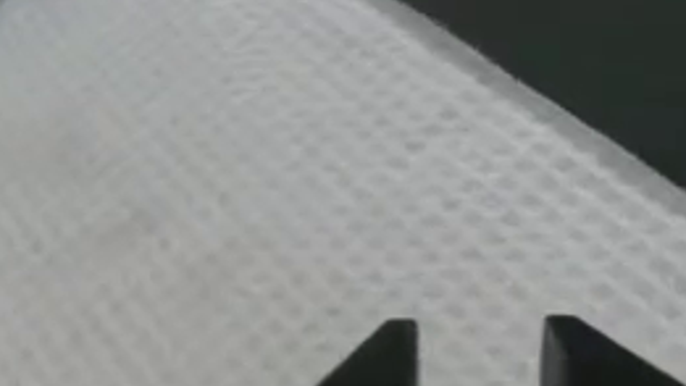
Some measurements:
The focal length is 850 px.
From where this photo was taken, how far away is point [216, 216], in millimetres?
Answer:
Approx. 241 mm.
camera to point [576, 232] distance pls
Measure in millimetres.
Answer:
Approx. 207 mm.
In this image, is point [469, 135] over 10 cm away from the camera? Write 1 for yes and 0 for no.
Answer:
1
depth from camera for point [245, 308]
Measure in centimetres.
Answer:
Approx. 22.2 cm.
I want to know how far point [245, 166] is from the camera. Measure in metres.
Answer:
Approx. 0.247 m.
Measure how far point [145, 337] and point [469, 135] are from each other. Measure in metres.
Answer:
Approx. 0.102 m.
